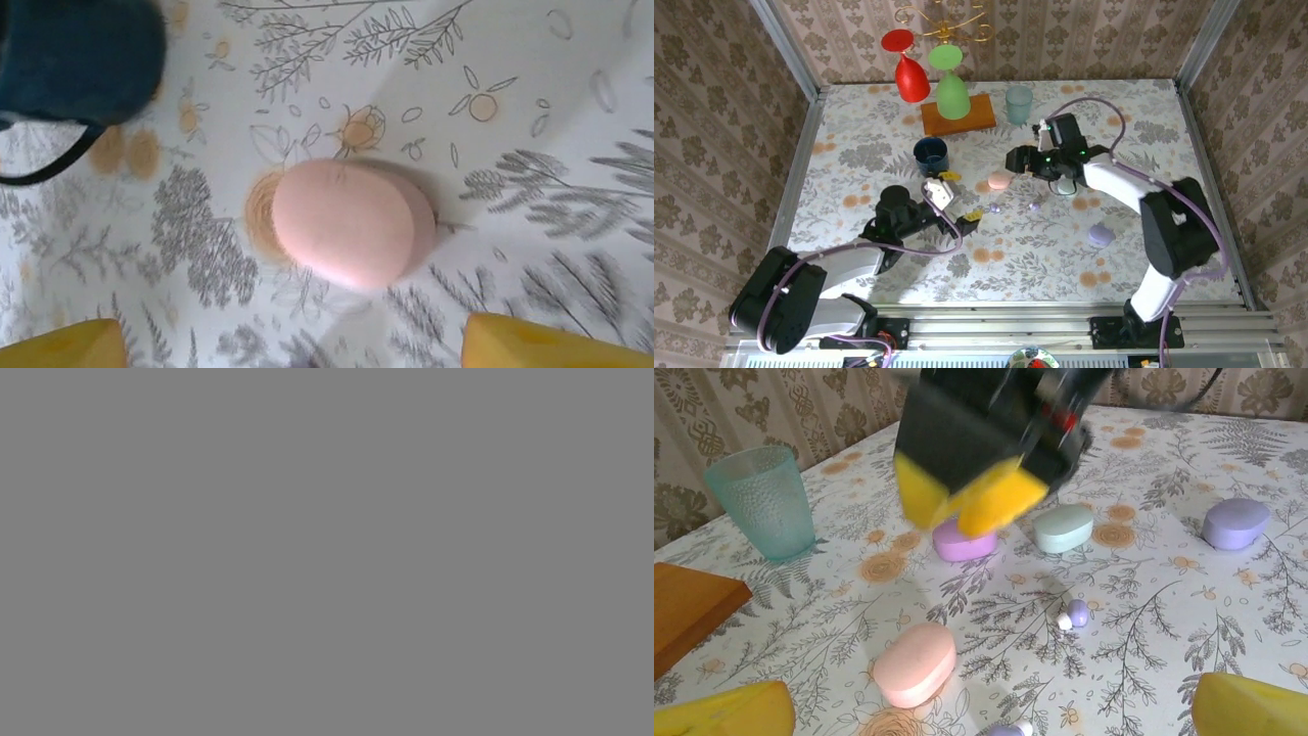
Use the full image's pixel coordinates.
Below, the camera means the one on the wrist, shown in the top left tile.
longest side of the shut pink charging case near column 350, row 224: 6.1 centimeters
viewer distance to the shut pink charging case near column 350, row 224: 16.8 centimeters
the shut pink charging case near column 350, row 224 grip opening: 4.2 centimeters
